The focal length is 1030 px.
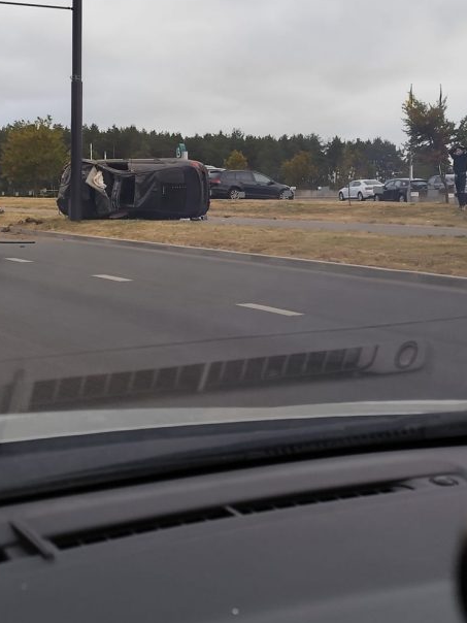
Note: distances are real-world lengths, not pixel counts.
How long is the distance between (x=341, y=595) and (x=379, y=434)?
4.73 ft

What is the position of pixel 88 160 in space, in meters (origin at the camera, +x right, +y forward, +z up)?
(-4.54, 31.72, 4.71)

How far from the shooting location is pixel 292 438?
149 inches

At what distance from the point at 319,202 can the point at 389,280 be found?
36.1 metres

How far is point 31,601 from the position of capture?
8.15 feet

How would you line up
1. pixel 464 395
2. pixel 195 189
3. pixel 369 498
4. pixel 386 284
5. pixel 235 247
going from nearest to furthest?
pixel 369 498 < pixel 464 395 < pixel 386 284 < pixel 235 247 < pixel 195 189

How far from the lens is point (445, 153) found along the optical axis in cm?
3875

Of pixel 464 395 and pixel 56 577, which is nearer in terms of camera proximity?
pixel 56 577

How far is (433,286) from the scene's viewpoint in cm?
1393

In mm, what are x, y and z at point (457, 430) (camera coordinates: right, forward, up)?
(885, 4209, -467)

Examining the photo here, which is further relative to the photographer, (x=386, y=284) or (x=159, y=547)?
(x=386, y=284)

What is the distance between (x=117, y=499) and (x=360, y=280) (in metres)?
11.9

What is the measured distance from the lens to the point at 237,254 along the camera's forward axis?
63.3 ft

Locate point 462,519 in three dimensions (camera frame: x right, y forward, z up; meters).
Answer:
(0.22, 1.01, -0.19)

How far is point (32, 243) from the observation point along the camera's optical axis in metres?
23.5

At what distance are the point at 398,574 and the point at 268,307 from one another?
8.95m

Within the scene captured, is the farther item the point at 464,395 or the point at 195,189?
the point at 195,189

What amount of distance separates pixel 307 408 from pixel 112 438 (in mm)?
1040

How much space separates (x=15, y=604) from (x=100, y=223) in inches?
1051

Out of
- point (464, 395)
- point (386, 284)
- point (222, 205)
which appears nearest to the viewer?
point (464, 395)

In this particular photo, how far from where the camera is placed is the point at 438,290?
1341cm

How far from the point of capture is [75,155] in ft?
96.8

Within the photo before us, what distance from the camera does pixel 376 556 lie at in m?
2.90
